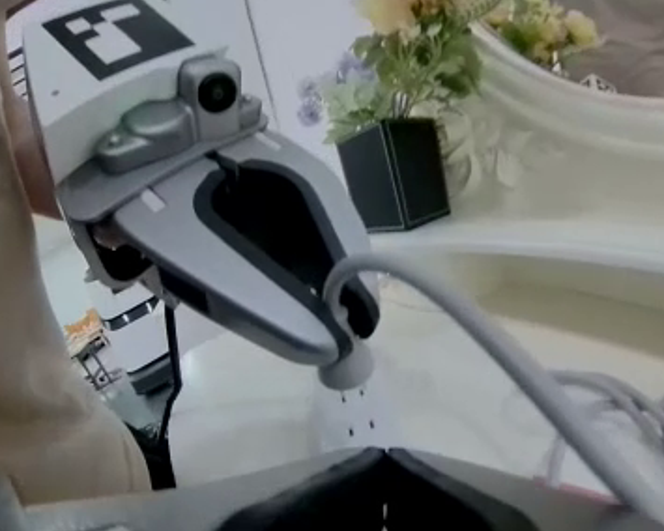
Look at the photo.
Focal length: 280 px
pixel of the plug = [343, 373]
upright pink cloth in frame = N
